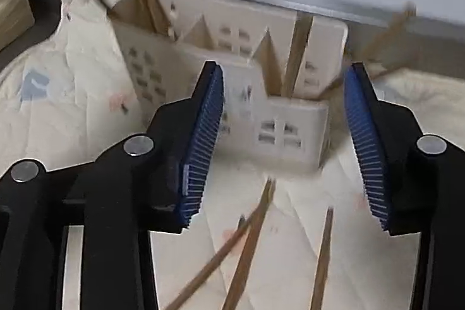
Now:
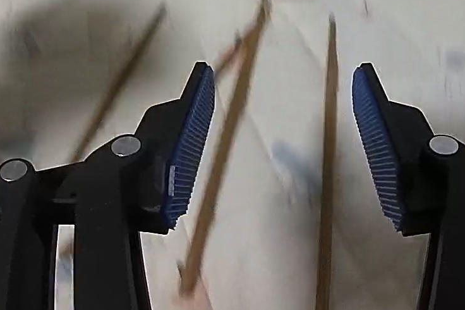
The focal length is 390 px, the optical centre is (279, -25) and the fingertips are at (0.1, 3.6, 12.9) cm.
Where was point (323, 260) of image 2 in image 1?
out of view
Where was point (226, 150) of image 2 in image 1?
out of view
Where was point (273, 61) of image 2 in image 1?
[272, 247]
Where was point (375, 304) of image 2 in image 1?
out of view
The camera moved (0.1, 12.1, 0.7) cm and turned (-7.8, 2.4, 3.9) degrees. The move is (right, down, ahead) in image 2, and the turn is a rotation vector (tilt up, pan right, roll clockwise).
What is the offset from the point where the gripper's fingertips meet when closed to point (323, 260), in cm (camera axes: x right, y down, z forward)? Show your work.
Same point in image 1: out of view, so can't triangulate
Estimated depth ~ 16.7 cm
Right of the camera ~ 2.3 cm
Down from the camera ~ 15.3 cm
From the fingertips = (right, down, depth) - fingertips = (2.3, 15.3, 16.7) - (0.1, 3.6, 12.9) = (2.2, 11.7, 3.8) cm
Is that point where the fingertips would close? no
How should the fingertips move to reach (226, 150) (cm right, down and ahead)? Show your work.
Same point in image 1: out of view, so can't triangulate
Estimated depth ~ 22.4 cm
Right of the camera ~ -3.3 cm
Down from the camera ~ 10.9 cm
From the fingertips = (right, down, depth) - fingertips = (-3.3, 10.9, 22.4) - (0.1, 3.6, 12.9) = (-3.4, 7.3, 9.5) cm
Is that point where the fingertips would close? no
